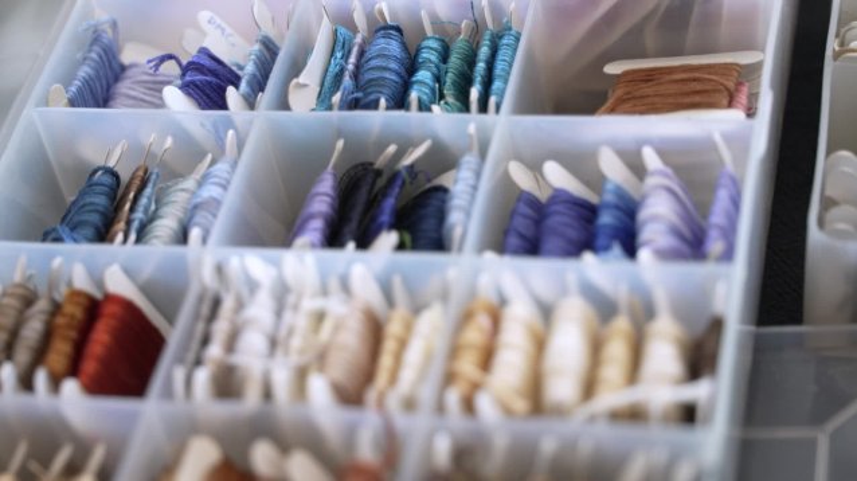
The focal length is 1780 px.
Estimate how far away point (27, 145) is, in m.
0.411
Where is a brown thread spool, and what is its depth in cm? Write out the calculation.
Position in the image: (673, 89)
Edge pixels: (597, 112), (738, 81)
Apparent size = √((738 - 597)² + (112 - 81)²) = 144 px
Real size ≈ 3.2 cm
Distance = focal length × real size / apparent size = 1780 × 3.2 / 144 = 39.6 cm
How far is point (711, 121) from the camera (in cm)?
37.4
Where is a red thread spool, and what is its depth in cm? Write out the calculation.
Position in the image: (120, 350)
Edge pixels: (110, 394), (129, 301)
Apparent size = √((129 - 110)² + (394 - 301)²) = 95 px
Real size ≈ 1.9 cm
Distance = focal length × real size / apparent size = 1780 × 1.9 / 95 = 35.6 cm
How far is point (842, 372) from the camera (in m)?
0.390
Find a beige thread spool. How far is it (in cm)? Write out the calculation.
Position in the image: (568, 356)
Edge pixels: (558, 414), (579, 296)
Apparent size = √((579 - 558)² + (414 - 296)²) = 120 px
Real size ≈ 2.2 cm
Distance = focal length × real size / apparent size = 1780 × 2.2 / 120 = 32.6 cm
